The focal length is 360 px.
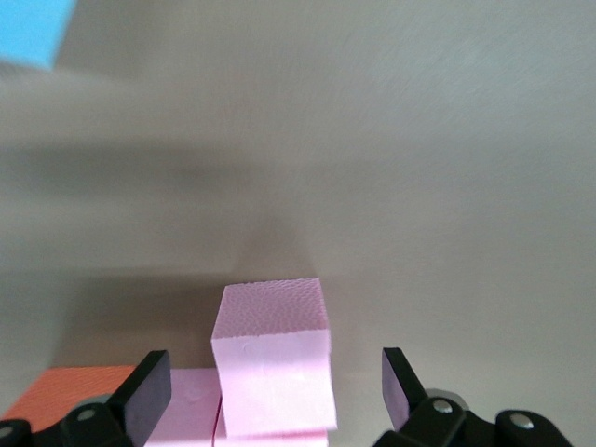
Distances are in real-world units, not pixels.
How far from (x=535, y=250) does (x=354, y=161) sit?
0.138m

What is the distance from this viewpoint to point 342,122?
20.5cm

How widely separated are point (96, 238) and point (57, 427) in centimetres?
13.8

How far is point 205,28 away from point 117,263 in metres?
0.146

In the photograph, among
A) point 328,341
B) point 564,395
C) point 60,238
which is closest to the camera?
point 328,341

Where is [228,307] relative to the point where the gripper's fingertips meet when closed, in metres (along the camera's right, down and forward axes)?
(-0.029, -0.014, 0.034)

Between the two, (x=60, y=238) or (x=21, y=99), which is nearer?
(x=21, y=99)

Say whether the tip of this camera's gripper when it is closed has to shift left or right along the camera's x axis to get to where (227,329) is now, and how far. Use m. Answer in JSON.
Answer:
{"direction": "left", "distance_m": 0.025}

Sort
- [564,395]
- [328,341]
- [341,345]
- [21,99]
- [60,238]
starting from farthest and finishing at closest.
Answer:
1. [564,395]
2. [341,345]
3. [60,238]
4. [21,99]
5. [328,341]

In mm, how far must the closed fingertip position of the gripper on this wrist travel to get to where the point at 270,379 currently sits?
19

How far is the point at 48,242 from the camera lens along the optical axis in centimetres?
21.8

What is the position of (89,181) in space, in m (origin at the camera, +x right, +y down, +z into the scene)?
(-0.122, -0.025, 0.208)

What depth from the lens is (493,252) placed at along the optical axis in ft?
0.772

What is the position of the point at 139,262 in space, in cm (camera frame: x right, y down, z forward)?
(-10.0, 2.3, 22.3)

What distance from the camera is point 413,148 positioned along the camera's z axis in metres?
0.213

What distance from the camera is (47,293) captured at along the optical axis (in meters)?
0.228

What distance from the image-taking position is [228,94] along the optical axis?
0.646 feet

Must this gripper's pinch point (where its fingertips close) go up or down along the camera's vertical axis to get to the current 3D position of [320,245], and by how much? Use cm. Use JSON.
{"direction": "up", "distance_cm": 4.7}

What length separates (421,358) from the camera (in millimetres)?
257

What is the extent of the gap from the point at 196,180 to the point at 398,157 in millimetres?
119

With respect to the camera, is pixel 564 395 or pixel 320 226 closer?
pixel 320 226

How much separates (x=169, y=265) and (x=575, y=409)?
1.060ft

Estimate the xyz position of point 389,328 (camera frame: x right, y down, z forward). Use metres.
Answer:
(0.062, 0.071, 0.248)

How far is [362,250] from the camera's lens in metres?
0.229

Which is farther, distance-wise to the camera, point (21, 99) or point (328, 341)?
point (21, 99)

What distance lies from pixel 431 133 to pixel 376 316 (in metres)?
0.123

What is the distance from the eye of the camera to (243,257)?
22.5cm
